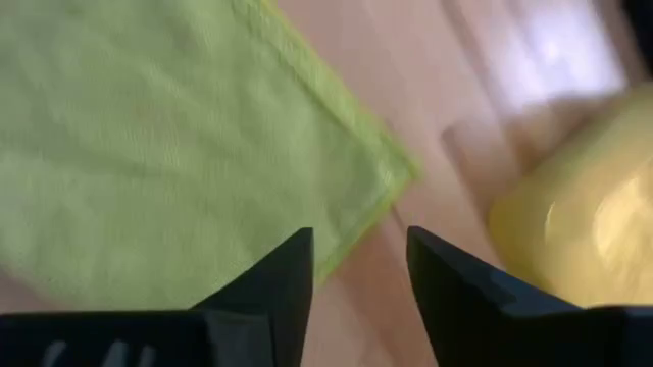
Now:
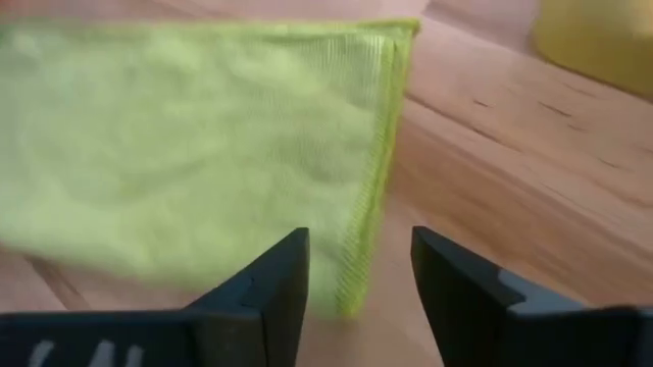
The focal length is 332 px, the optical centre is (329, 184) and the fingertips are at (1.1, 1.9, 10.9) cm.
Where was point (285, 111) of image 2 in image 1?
[272, 180]
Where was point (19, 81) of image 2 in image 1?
out of view
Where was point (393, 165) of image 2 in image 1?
[347, 258]
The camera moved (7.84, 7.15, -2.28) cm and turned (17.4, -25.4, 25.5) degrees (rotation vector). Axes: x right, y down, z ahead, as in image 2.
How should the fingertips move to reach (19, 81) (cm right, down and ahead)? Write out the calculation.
In image 1: out of view, so can't triangulate
Depth by eye ≈ 22.2 cm
Right of the camera ≈ -21.0 cm
Down from the camera ≈ -7.0 cm
From the fingertips = (right, down, depth) - fingertips = (-21.0, -7.0, 22.2) - (1.1, 1.9, 10.9) = (-22.1, -8.9, 11.3) cm
If I closed now, would that point be between the fingertips? no
